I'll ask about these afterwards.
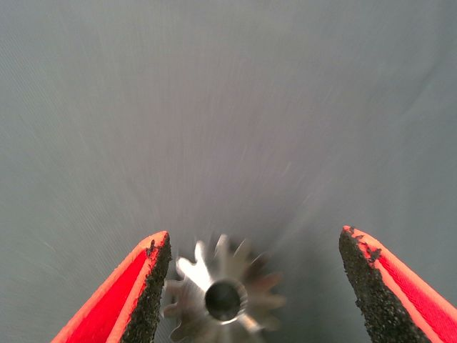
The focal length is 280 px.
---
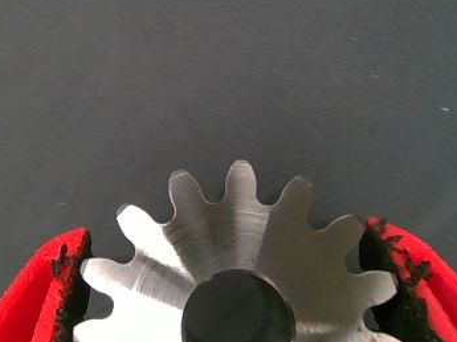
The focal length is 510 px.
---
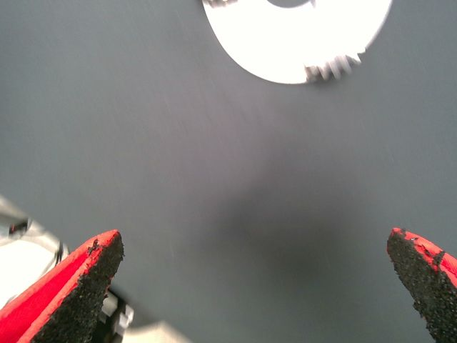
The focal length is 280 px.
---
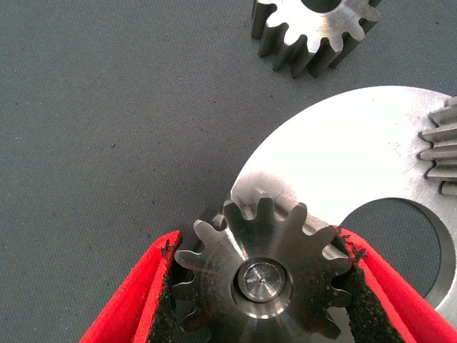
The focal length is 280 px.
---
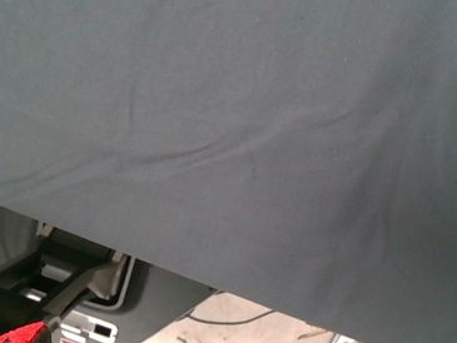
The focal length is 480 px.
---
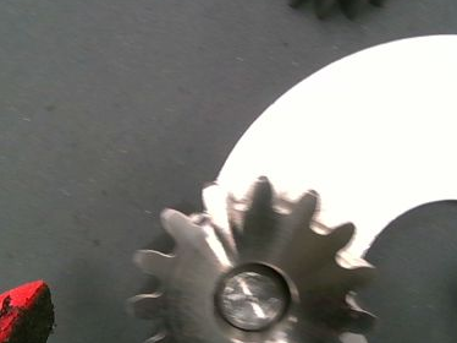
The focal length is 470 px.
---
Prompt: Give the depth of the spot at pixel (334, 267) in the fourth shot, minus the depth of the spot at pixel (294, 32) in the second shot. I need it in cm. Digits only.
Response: -8.6

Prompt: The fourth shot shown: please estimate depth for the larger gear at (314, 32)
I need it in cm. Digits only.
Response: 8.9

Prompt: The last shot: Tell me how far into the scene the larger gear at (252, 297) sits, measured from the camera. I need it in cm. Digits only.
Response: 9.8

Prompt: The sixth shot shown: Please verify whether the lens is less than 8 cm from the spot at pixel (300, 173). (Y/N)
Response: N.

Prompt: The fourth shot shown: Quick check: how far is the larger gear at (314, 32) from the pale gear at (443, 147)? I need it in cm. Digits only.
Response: 6.3

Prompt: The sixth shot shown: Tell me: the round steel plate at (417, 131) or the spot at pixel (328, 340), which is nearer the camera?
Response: spot at pixel (328, 340)

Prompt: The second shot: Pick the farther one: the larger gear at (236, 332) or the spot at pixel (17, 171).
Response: spot at pixel (17, 171)

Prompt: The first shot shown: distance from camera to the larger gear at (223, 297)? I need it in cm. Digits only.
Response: 11.6

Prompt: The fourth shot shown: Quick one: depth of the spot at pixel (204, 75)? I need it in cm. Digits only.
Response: 11.4

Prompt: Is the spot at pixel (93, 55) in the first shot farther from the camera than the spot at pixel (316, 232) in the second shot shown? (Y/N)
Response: Y.

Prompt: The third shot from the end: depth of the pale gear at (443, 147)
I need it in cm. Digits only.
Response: 9.9

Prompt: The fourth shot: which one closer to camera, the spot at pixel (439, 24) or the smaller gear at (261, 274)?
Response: smaller gear at (261, 274)

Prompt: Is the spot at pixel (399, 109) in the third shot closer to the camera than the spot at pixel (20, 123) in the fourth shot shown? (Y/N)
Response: N.

